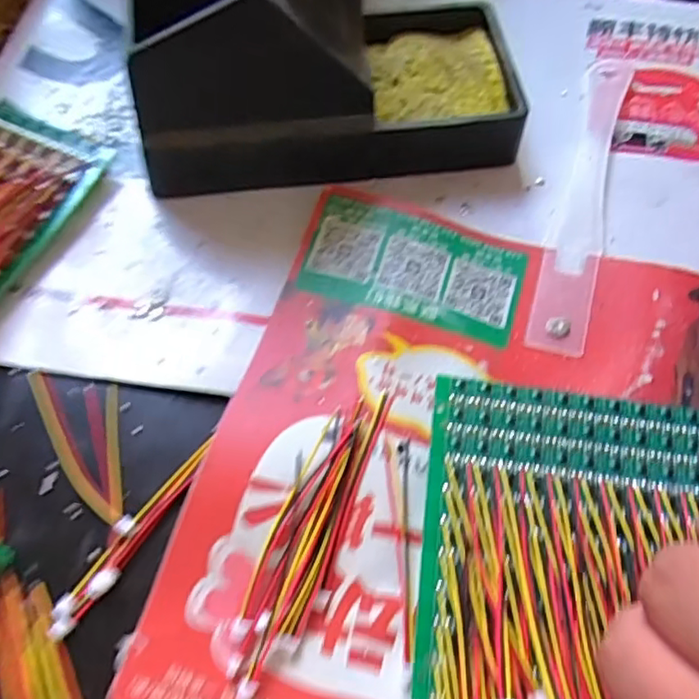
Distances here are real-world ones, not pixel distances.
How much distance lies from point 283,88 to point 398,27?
0.273 ft

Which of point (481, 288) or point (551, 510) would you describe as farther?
point (481, 288)

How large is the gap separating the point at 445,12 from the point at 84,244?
0.599ft

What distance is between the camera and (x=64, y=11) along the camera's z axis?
0.315 meters

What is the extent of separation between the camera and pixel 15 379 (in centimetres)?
22.1

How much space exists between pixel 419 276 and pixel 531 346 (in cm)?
4.8

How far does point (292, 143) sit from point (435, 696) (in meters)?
0.198

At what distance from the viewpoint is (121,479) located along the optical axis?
0.675ft

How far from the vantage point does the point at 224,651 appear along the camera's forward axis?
0.581 ft

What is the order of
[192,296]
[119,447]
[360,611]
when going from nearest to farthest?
[360,611] → [119,447] → [192,296]

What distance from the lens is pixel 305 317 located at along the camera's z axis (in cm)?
23.4

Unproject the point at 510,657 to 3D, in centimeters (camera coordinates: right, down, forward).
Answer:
(4.4, 8.4, 16.8)

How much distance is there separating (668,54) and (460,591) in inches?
10.61

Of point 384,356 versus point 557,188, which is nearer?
point 384,356

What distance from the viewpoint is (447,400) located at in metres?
0.211

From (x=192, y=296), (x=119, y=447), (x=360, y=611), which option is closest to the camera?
(x=360, y=611)

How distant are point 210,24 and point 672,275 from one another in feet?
0.602

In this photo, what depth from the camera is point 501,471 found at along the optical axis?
0.665ft

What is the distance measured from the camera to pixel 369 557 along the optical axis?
0.191 metres

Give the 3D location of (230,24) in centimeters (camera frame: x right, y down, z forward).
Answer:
(-3.9, -10.6, 21.9)

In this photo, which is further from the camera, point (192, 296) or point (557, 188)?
point (557, 188)

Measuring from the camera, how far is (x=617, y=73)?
30.2 centimetres

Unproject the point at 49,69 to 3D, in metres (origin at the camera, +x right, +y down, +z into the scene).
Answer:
(-0.134, -0.124, 0.293)
